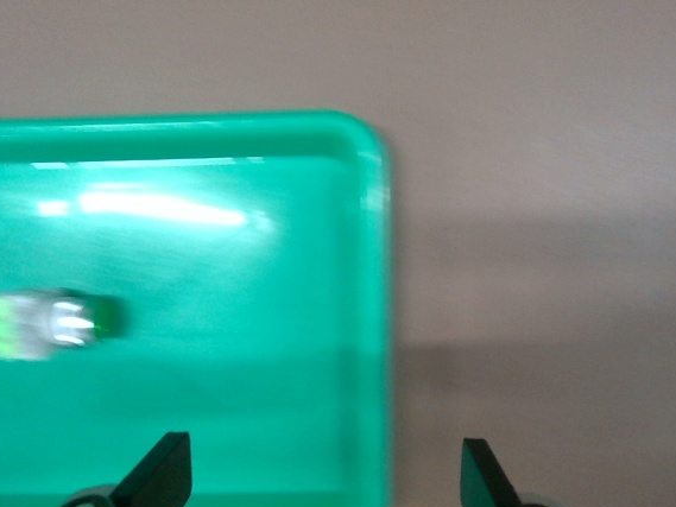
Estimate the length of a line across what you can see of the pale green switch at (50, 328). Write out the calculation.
Physical size ≈ 3.9 cm
Opposite edges: (50, 290), (50, 357)
Size in the image = 357 − 290 = 67 px
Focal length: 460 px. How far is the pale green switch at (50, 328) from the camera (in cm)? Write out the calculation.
Depth = focal length × physical size ÷ size in the image = 460 × 3.9 ÷ 67 = 26.8 cm
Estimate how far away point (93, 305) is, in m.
0.264
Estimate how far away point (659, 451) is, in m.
0.297
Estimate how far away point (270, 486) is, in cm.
30.0
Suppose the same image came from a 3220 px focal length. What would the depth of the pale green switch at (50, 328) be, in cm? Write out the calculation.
Depth = focal length × physical size ÷ size in the image = 3220 × 3.9 ÷ 67 = 187.4 cm
